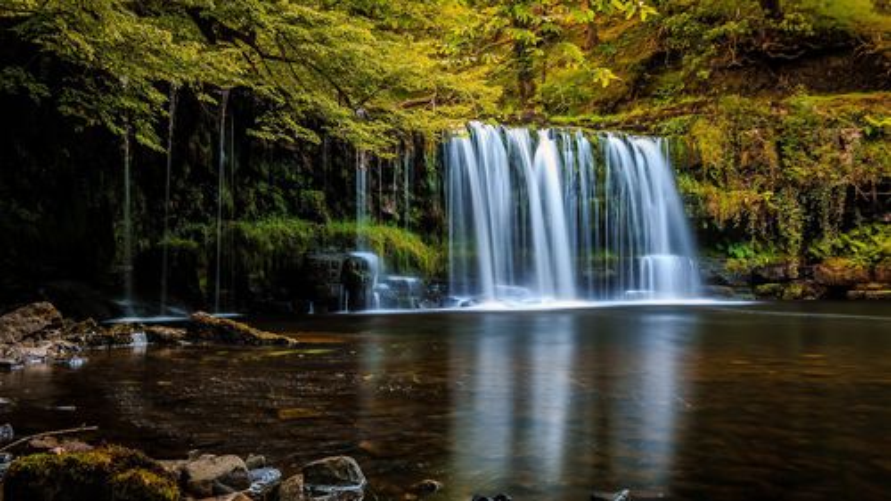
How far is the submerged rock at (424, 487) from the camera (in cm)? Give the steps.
Edges: (410, 488), (443, 484)
Real size ~ 14.7 cm
Apparent size = sqrt((443 - 410)**2 + (488 - 484)**2) = 33 px
Focal length ~ 720 px
Distance from the camera = focal length * real size / apparent size = 720 * 14.7 / 33 = 320.7 cm
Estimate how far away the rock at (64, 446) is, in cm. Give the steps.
Edges: (27, 443), (93, 447)
Real size ~ 32.1 cm
Apparent size = sqrt((93 - 27)**2 + (447 - 443)**2) = 66 px
Distance from the camera = focal length * real size / apparent size = 720 * 32.1 / 66 = 350.2 cm
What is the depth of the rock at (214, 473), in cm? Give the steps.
Edges: (180, 477), (248, 473)
Real size ~ 28.8 cm
Apparent size = sqrt((248 - 180)**2 + (477 - 473)**2) = 68 px
Distance from the camera = focal length * real size / apparent size = 720 * 28.8 / 68 = 304.9 cm
